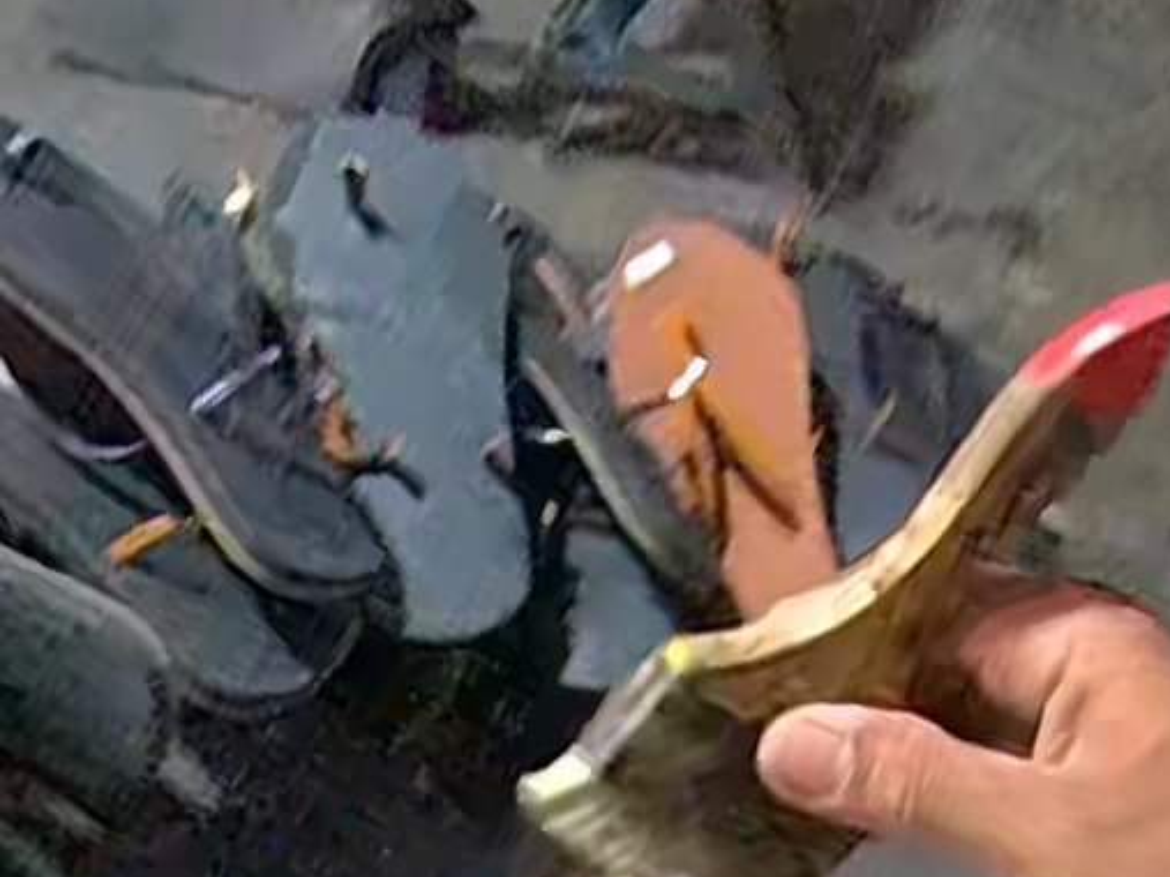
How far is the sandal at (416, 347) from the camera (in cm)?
67.0
